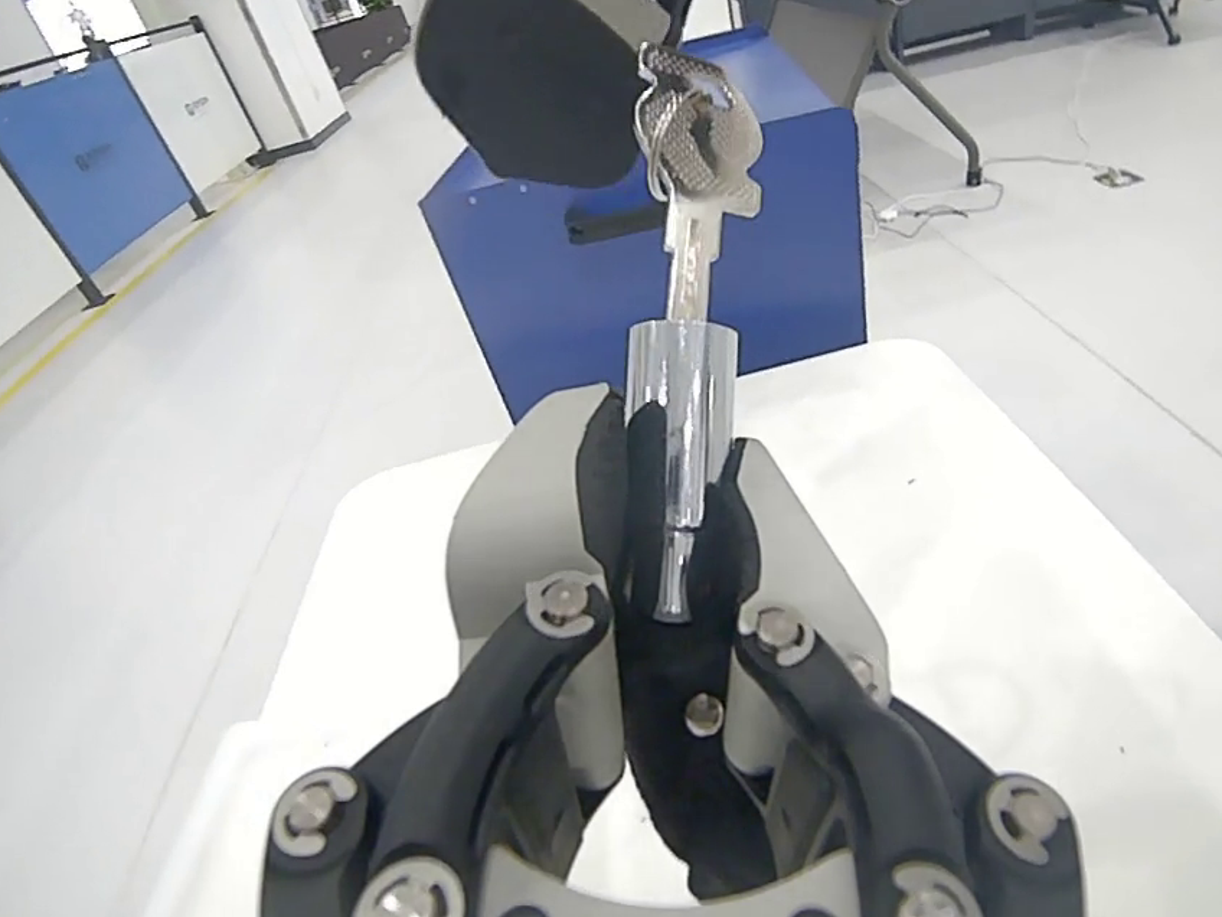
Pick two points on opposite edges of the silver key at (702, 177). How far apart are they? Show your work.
Actual span: about 1.8 cm
Edges: (649, 187), (749, 170)
Span in the image = sqrt((749 - 649)^2 + (187 - 170)^2) = 101 px
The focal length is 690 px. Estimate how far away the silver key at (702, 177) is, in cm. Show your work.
Distance from the camera = focal length * actual span / span in the image = 690 * 1.8 / 101 = 12.3 cm
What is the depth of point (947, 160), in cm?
268.8
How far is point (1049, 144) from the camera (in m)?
2.62
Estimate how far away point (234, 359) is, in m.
2.57
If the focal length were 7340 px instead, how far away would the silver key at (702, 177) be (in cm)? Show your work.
Distance from the camera = focal length * actual span / span in the image = 7340 * 1.8 / 101 = 130.8 cm
